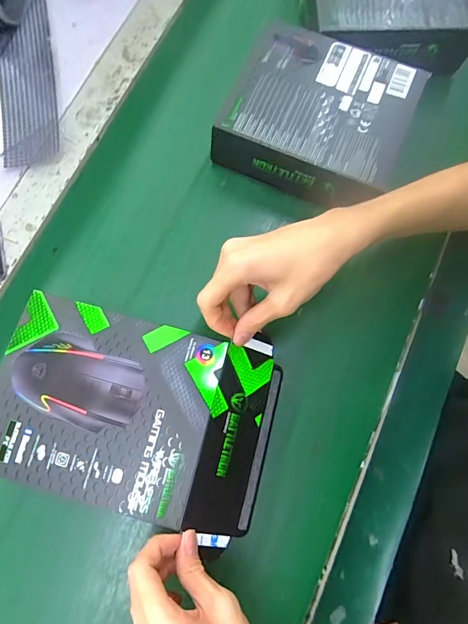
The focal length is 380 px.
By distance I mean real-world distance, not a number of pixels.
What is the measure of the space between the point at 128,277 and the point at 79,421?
0.16 meters

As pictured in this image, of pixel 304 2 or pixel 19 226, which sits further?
pixel 304 2

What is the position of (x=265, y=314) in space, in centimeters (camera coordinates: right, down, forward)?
(2.4, 0.4, 31.4)

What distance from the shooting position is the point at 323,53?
43.5 cm

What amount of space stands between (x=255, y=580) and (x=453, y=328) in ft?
1.03

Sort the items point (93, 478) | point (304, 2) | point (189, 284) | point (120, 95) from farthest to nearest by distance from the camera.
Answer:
point (304, 2), point (120, 95), point (189, 284), point (93, 478)

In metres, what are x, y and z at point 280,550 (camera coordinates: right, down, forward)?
(0.042, 0.226, 0.347)

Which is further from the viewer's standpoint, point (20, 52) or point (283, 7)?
point (283, 7)

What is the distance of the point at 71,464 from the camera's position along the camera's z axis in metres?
0.29

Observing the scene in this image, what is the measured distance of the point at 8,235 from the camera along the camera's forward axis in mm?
397

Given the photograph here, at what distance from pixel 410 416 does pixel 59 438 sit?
327 millimetres

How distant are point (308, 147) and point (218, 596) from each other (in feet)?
1.31

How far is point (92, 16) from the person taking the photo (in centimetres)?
48.7

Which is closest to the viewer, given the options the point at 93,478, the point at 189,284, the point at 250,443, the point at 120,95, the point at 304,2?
the point at 93,478

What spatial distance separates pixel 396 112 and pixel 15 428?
47.0cm

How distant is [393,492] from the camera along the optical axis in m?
0.36

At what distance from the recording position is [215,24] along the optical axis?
1.887 ft

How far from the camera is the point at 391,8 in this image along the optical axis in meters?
0.46

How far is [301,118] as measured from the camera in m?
0.41

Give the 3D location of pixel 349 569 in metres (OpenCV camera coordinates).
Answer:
(0.101, 0.232, 0.335)

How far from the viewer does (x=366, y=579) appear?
33.4cm

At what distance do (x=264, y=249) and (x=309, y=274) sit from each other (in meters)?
0.04

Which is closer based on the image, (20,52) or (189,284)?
(189,284)
